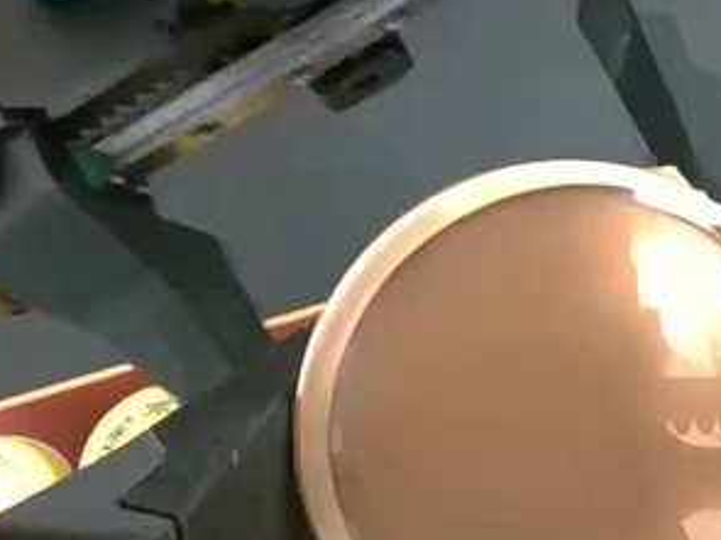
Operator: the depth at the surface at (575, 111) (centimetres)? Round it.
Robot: Maybe 39 centimetres.
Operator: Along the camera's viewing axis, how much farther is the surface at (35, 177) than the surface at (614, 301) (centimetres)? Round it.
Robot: 5 centimetres, approximately.
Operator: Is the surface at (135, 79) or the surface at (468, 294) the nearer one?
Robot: It's the surface at (468, 294).
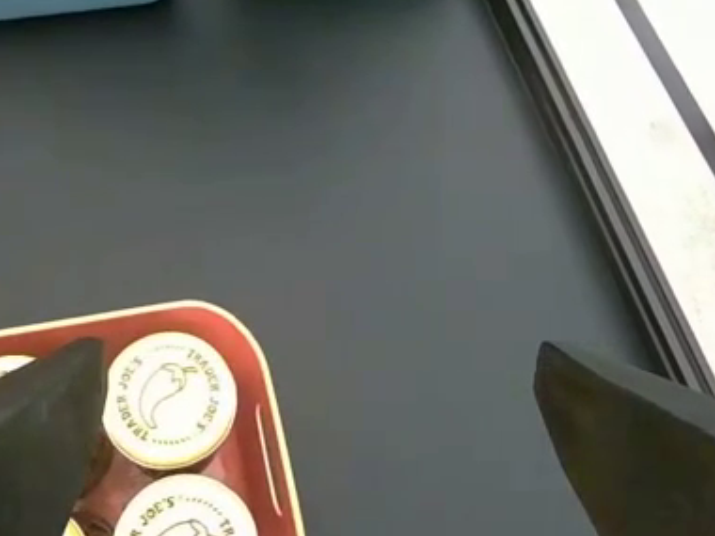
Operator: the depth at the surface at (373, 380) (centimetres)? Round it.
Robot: Maybe 35 centimetres.
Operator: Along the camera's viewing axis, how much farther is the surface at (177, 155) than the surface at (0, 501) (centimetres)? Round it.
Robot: 31 centimetres, approximately.
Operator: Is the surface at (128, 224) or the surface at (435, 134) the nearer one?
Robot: It's the surface at (128, 224).
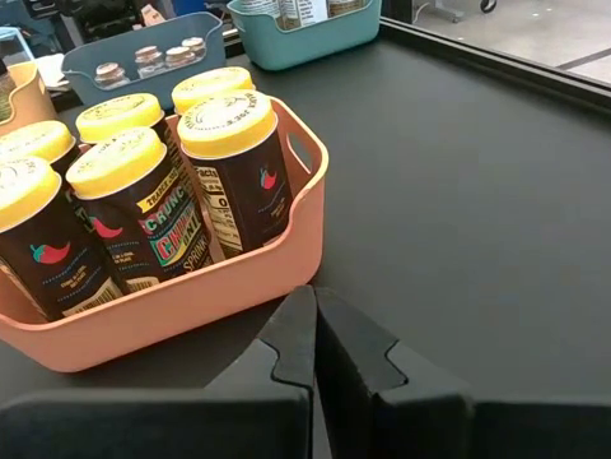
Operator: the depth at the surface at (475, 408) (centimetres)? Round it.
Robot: Maybe 4 centimetres.
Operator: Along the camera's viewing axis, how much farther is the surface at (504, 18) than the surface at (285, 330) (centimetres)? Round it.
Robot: 318 centimetres, approximately.
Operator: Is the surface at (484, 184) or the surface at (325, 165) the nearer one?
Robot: It's the surface at (325, 165).
